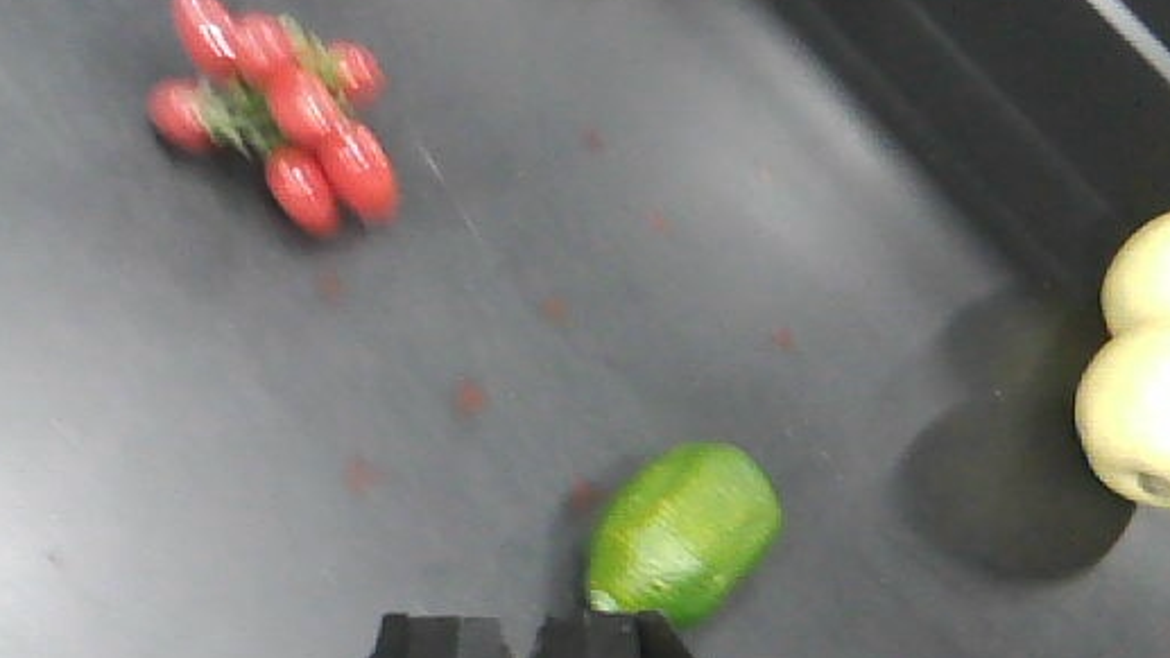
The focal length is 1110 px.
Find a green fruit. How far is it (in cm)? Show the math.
Pixel: (691, 525)
Edge pixels: (621, 488), (733, 587)
Size in pixels = √((733 - 621)² + (587 - 488)²) = 149 px
Actual size ≈ 4.9 cm
Distance = focal length × actual size / size in pixels = 1110 × 4.9 / 149 = 36.5 cm
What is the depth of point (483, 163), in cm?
47.1
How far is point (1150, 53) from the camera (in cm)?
59.9
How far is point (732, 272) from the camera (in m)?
0.50
